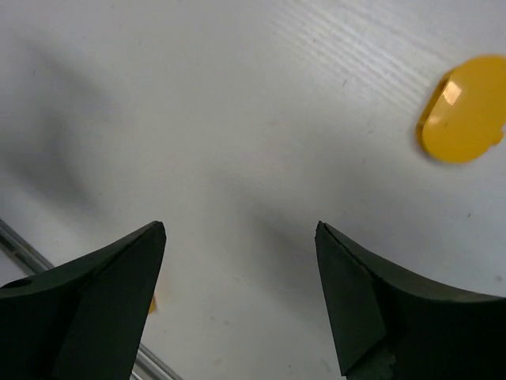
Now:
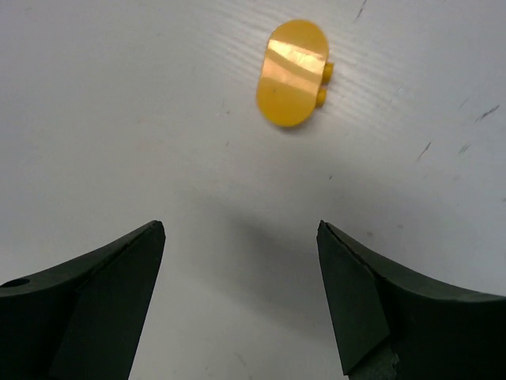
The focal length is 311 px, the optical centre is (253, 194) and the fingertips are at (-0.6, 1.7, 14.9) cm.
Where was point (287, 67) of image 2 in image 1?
[466, 103]
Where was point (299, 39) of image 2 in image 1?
[488, 75]
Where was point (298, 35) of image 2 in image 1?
[489, 70]
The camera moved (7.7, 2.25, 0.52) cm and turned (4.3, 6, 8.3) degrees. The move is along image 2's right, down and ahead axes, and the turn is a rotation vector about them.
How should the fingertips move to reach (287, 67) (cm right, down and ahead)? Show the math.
In image 1: (466, 103)
Lens distortion: small
Corrected for the turn = (466, 103) rotated by (-4.3, -6, -8.3) degrees = (405, 107)
Disparity in x = 405 - 287 = 118 px
Pixels from centre = 405 - 253 = 152 px
Depth = (focal length * move right - pixels from centre * move ahead) / disparity = (311 * 7.7 - 152 * 0.52) / 118 = (2394.7 - 79.04) / 118 = 2315.66 / 118 = 19.6 cm
Right of the camera = (x - centre x) * depth / focal length = (287 - 253) * 19.6 / 311 = 2.1 cm
Down from the camera = (y - centre y) * depth / focal length = (67 - 194) * 19.6 / 311 = -8.0 cm
From the fingertips = (right, down, depth) - fingertips = (2.1, -8.0, 19.6) - (-0.6, 1.7, 14.9) = (2.7, -9.7, 4.7) cm
Would the fingertips close on that exact spot? no
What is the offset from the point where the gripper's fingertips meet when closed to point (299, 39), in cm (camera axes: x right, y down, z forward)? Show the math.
In image 1: (488, 75)
Lens distortion: small
Corrected for the turn = (488, 75) rotated by (-4.3, -6, -8.3) degrees = (419, 81)
Disparity in x = 419 - 299 = 120 px
Pixels from centre = 419 - 253 = 166 px
Depth = (focal length * move right - pixels from centre * move ahead) / disparity = (311 * 7.7 - 166 * 0.52) / 120 = (2394.7 - 86.32) / 120 = 2308.38 / 120 = 19.2 cm
Right of the camera = (x - centre x) * depth / focal length = (299 - 253) * 19.2 / 311 = 2.8 cm
Down from the camera = (y - centre y) * depth / focal length = (39 - 194) * 19.2 / 311 = -9.6 cm
From the fingertips = (right, down, depth) - fingertips = (2.8, -9.6, 19.2) - (-0.6, 1.7, 14.9) = (3.4, -11.3, 4.3) cm
Would the fingertips close on that exact spot? no
